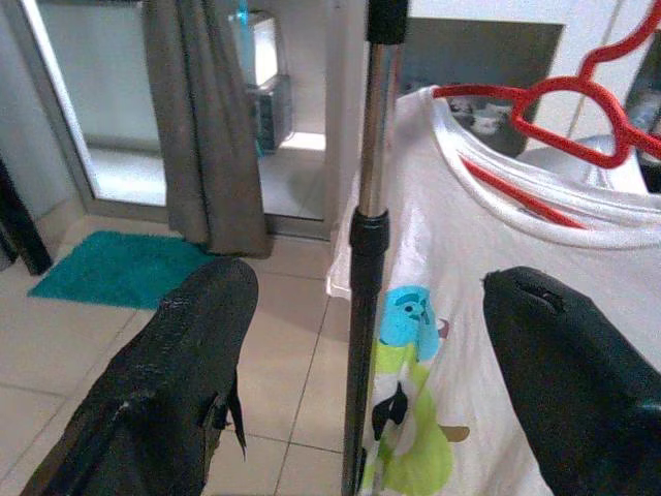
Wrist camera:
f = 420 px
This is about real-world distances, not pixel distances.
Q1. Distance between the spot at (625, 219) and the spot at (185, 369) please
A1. 0.267 metres

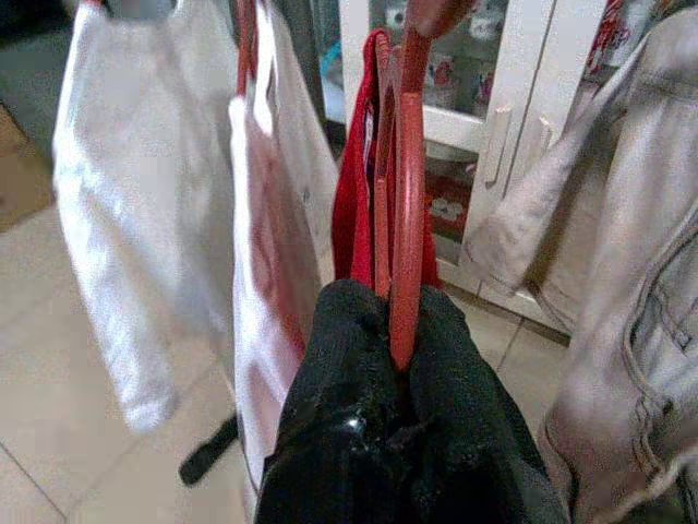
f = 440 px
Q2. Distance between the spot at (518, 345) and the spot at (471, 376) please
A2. 1.046 metres

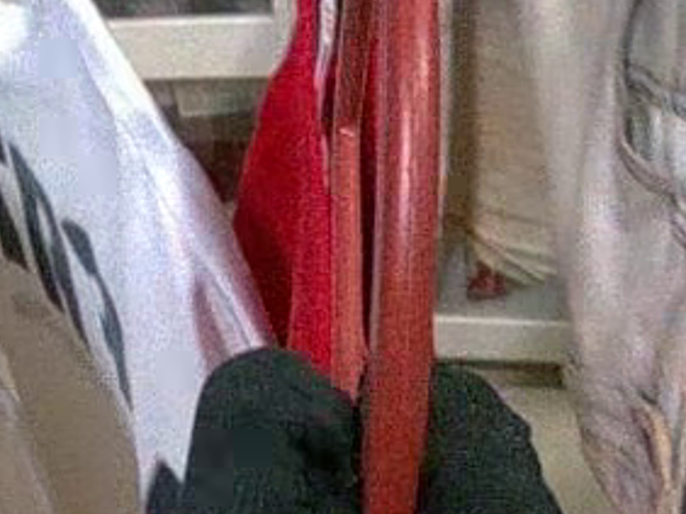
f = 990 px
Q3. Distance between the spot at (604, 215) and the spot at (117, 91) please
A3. 0.213 metres

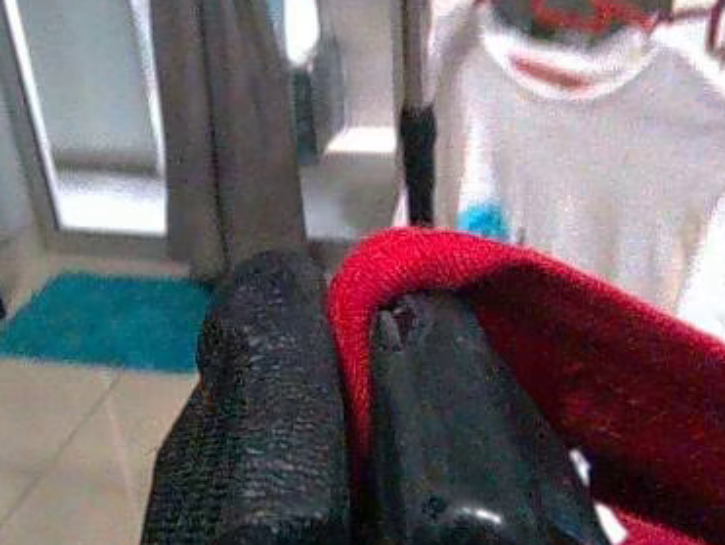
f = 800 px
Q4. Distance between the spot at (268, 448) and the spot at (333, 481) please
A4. 0.006 metres

